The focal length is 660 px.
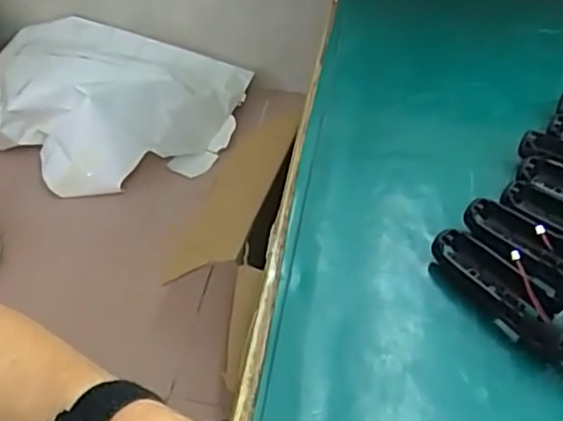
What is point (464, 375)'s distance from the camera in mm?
374

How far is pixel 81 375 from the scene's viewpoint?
0.321m

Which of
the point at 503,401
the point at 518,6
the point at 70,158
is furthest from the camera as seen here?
the point at 70,158

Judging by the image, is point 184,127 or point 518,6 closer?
point 518,6

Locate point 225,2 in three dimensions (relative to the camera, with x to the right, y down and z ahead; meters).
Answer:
(-0.152, -0.566, 1.738)

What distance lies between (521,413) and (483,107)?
0.264m

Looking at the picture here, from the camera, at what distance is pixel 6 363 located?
32.3cm

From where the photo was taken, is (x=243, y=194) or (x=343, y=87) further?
(x=243, y=194)

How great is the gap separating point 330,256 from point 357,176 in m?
0.083

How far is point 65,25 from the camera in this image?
167.6 centimetres

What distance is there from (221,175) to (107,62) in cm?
39.2

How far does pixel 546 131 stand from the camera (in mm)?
489

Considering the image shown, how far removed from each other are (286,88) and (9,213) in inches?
32.16

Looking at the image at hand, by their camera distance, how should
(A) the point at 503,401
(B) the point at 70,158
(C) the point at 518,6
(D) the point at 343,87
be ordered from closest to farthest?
(A) the point at 503,401, (D) the point at 343,87, (C) the point at 518,6, (B) the point at 70,158

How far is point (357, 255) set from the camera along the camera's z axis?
1.411 ft

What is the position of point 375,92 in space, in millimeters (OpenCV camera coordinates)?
(80, -102, 560)

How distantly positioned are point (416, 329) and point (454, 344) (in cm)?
2.3

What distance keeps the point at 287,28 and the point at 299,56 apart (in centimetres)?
8.7

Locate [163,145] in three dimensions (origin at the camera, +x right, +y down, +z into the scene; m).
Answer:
(-0.287, -0.159, 1.569)

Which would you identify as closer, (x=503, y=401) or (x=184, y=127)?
(x=503, y=401)

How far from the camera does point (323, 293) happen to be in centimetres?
40.9

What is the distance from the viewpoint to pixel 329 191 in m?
0.475

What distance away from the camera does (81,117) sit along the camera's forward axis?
4.881ft
